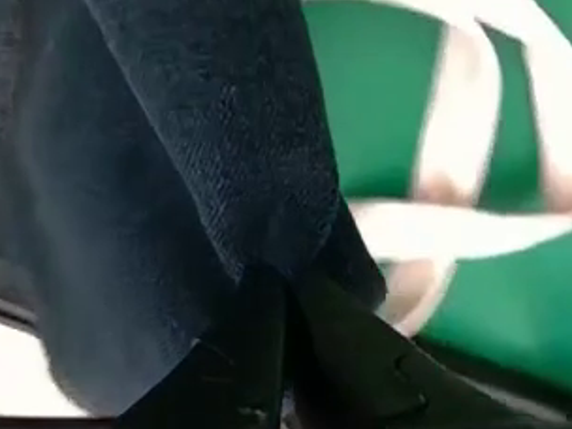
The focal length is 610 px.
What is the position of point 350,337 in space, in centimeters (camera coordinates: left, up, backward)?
(-0.8, -1.5, -7.7)

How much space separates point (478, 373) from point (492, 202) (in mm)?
104

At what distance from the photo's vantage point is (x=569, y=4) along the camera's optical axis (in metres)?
0.225

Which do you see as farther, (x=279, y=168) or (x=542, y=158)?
(x=542, y=158)

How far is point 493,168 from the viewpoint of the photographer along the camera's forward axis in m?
0.263

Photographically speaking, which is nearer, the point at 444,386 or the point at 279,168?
the point at 444,386

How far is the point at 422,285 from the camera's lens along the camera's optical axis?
280 millimetres

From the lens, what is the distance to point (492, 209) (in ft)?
0.896

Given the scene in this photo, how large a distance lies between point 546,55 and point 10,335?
290mm

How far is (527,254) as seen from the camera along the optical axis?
0.290 metres

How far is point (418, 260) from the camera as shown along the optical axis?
275mm

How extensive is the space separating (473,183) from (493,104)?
0.035 metres

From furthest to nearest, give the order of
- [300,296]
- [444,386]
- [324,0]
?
1. [324,0]
2. [300,296]
3. [444,386]

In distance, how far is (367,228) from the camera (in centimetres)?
26.5

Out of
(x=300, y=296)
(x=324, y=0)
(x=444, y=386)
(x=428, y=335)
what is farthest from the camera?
(x=428, y=335)

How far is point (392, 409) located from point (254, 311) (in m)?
0.027

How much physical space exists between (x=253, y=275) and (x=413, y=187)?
181 mm

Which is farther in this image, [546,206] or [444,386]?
[546,206]

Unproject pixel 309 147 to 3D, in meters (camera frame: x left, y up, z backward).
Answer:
(-0.004, 0.012, -0.109)

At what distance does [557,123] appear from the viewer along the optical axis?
0.248 m

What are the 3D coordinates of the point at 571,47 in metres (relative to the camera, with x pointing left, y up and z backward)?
(-0.102, 0.061, -0.231)

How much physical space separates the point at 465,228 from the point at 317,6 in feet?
0.365

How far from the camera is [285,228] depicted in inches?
4.19
